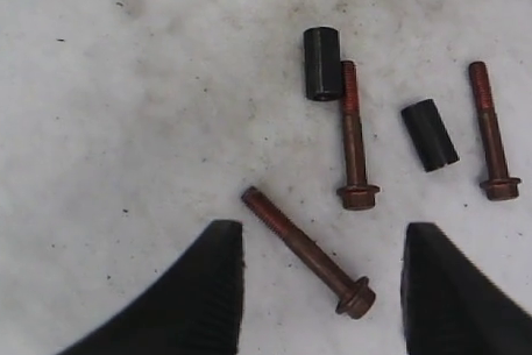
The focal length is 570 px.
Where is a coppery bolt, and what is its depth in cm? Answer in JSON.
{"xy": [357, 193], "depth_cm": 26.1}
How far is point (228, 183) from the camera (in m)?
0.260
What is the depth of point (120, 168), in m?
0.248
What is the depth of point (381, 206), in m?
0.277
